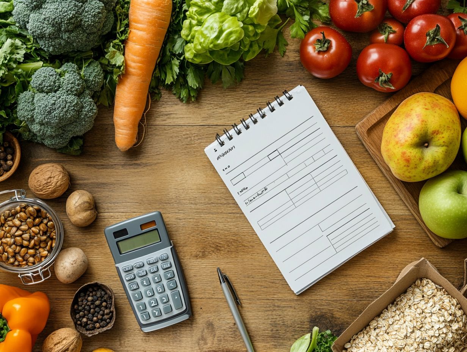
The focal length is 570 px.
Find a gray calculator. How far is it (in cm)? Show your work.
Location: (149, 271)
Edges: (130, 219), (169, 325)
Span in the image = √((169 - 130)² + (325 - 219)²) = 113 px
Real span ≈ 13.8 cm
Distance = focal length · real span / span in the image = 570 · 13.8 / 113 = 69.6 cm
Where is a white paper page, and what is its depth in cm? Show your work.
Location: (300, 190)
Edges: (254, 116), (343, 262)
Span in the image = √((343 - 254)² + (262 - 116)²) = 171 px
Real span ≈ 21.1 cm
Distance = focal length · real span / span in the image = 570 · 21.1 / 171 = 70.3 cm
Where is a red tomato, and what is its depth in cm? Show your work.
Location: (384, 67)
Edges: (356, 62), (411, 73)
Span in the image = √((411 - 356)² + (73 - 62)²) = 56 px
Real span ≈ 6.5 cm
Distance = focal length · real span / span in the image = 570 · 6.5 / 56 = 66.2 cm
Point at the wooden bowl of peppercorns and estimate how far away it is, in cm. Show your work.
Location: (93, 309)
Edges: (88, 336), (97, 282)
Span in the image = √((97 - 88)² + (336 - 282)²) = 55 px
Real span ≈ 6.7 cm
Distance = focal length · real span / span in the image = 570 · 6.7 / 55 = 69.4 cm
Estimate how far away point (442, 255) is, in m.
0.706
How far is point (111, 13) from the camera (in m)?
0.663
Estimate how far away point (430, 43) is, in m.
0.641
